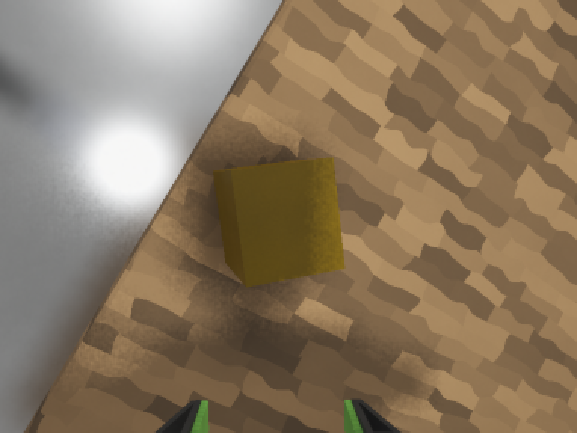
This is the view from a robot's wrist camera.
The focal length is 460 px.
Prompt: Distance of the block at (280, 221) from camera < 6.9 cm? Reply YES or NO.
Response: NO.

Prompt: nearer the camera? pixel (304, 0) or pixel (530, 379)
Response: pixel (304, 0)

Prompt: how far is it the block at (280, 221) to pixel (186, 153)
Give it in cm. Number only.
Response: 70.9

